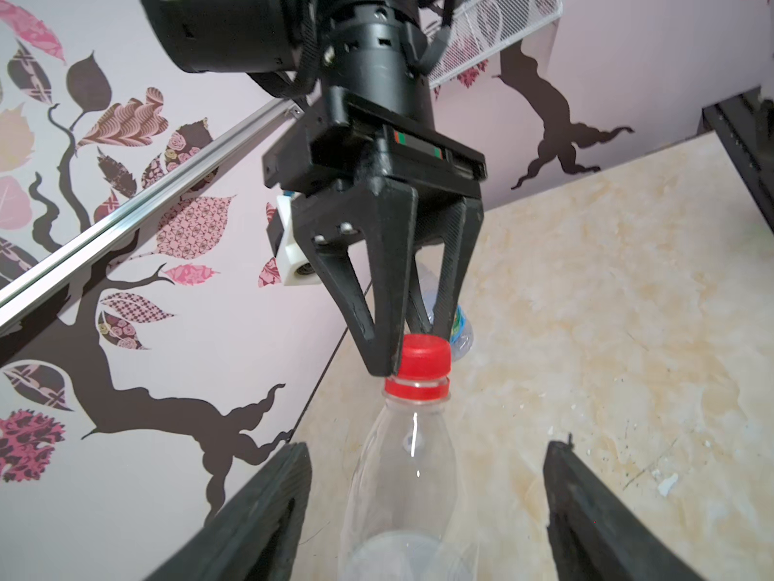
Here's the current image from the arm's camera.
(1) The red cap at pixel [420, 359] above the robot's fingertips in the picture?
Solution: Yes.
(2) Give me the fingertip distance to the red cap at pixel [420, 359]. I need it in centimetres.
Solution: It's 4.7 centimetres.
